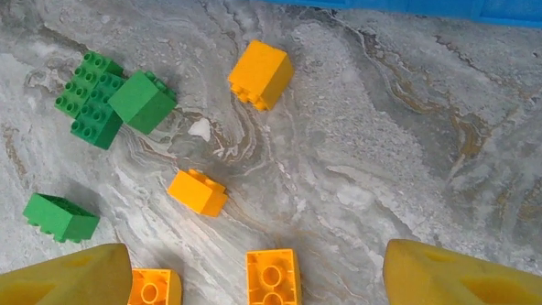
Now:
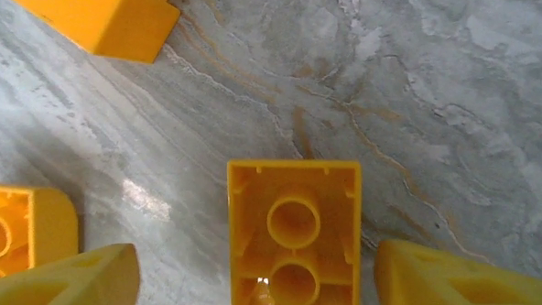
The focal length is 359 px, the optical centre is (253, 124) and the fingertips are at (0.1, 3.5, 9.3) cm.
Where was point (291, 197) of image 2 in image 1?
[270, 265]
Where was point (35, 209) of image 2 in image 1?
[170, 279]
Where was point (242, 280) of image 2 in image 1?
out of view
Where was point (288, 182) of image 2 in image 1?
[270, 261]
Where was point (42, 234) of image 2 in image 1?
[172, 291]
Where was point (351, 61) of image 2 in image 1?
[295, 212]
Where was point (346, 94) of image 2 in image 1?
[294, 226]
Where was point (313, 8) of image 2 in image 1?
[279, 192]
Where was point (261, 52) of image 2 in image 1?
[260, 211]
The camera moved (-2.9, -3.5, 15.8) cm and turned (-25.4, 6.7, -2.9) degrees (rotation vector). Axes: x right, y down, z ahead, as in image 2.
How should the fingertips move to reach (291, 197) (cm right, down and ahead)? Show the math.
In image 1: (270, 265)
Lens distortion: small
With the camera's turn undone = (270, 265) rotated by (25.4, -6.7, 2.9) degrees = (225, 99)
Shift in y = 99 − 197 = -98 px
Pixels from centre = 99 − 124 = -25 px
Depth = (focal length × move down − pixels from centre × move ahead) ÷ shift = (359 × (-3.5) − (-25) × 15.8) ÷ (-98) = (-1256.5 − (-395)) ÷ (-98) = -861.5 ÷ (-98) = 8.8 cm
Right of the camera = (x − centre x) × depth ÷ focal length = (291 − 253) × 8.8 ÷ 359 = 0.9 cm
Down from the camera = (y − centre y) × depth ÷ focal length = (197 − 124) × 8.8 ÷ 359 = 1.8 cm
Offset = (right, down, depth) − fingertips = (0.9, 1.8, 8.8) − (0.1, 3.5, 9.3) = (0.8, -1.7, -0.5) cm
Between the fingers? maybe
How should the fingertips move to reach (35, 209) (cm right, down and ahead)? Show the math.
In image 1: (170, 279)
Lens distortion: small
With the camera's turn undone = (170, 279) rotated by (25.4, -6.7, 2.9) degrees = (129, 108)
Shift in y = 108 − 209 = -101 px
Pixels from centre = 108 − 124 = -16 px
Depth = (focal length × move down − pixels from centre × move ahead) ÷ shift = (359 × (-3.5) − (-16) × 15.8) ÷ (-101) = (-1256.5 − (-252.8)) ÷ (-101) = -1003.7 ÷ (-101) = 9.9 cm
Right of the camera = (x − centre x) × depth ÷ focal length = (35 − 253) × 9.9 ÷ 359 = -6.0 cm
Down from the camera = (y − centre y) × depth ÷ focal length = (209 − 124) × 9.9 ÷ 359 = 2.3 cm
Offset = (right, down, depth) − fingertips = (-6.0, 2.3, 9.9) − (0.1, 3.5, 9.3) = (-6.1, -1.2, 0.6) cm
Between the fingers? no
